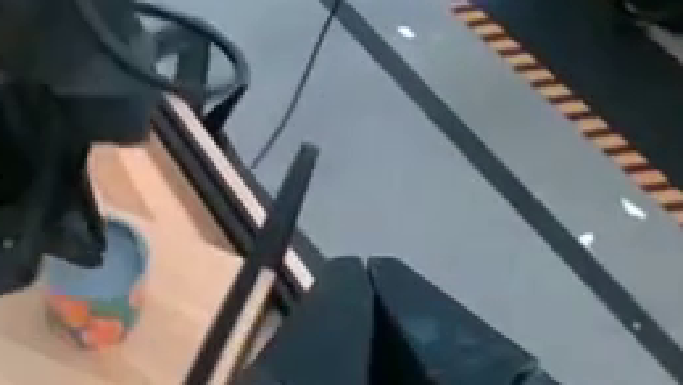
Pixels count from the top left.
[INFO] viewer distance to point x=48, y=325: 55 cm
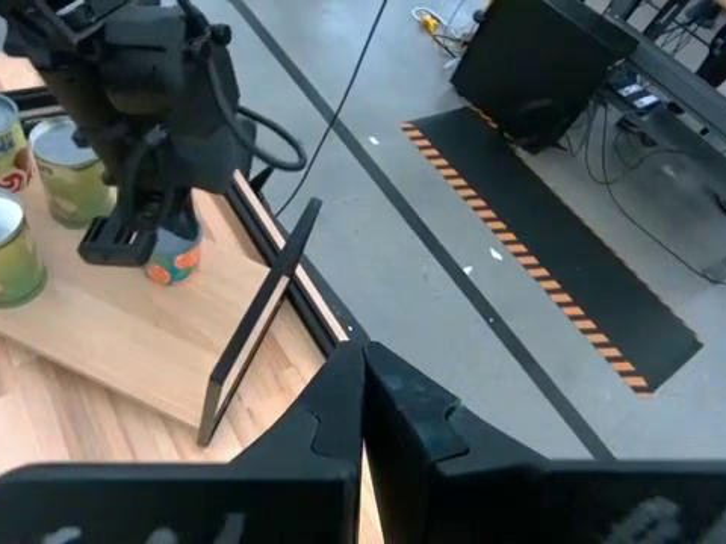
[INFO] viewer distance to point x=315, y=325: 58 cm
